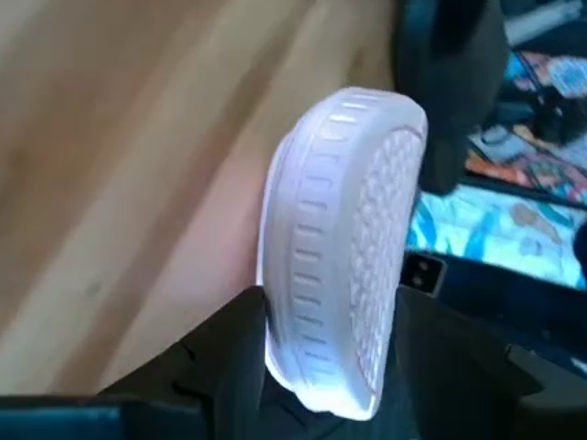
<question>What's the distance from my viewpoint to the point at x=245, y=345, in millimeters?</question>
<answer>77 millimeters</answer>
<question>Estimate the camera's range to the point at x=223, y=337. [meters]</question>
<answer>0.076 meters</answer>
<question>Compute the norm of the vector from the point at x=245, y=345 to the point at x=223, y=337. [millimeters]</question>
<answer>4 millimeters</answer>
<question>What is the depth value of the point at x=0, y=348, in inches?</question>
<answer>5.0 inches</answer>
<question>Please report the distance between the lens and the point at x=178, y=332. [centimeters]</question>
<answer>19.4 centimeters</answer>
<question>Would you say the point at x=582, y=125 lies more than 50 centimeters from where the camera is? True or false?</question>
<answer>true</answer>
